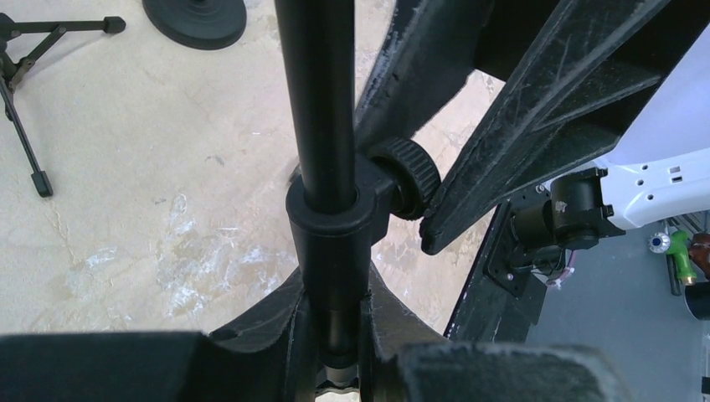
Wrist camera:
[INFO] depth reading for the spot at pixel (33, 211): 11.8 inches
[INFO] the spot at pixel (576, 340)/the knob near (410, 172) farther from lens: the spot at pixel (576, 340)
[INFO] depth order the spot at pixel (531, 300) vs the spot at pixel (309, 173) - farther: the spot at pixel (531, 300)
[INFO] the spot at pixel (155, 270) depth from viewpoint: 12.9 inches
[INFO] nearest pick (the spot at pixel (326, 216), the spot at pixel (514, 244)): the spot at pixel (326, 216)
